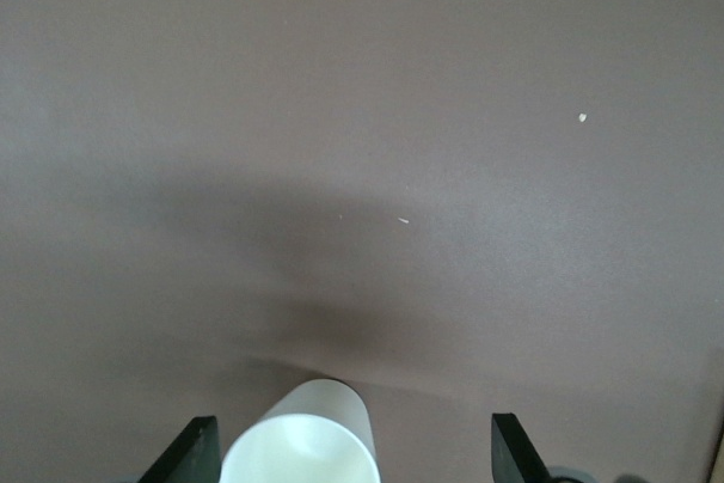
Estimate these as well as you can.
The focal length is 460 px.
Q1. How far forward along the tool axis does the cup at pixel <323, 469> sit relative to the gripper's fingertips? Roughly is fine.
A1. About 11 cm, forward only.

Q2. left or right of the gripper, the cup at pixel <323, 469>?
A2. That's left.

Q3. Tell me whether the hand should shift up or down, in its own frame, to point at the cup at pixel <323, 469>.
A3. It's down in the gripper's frame.

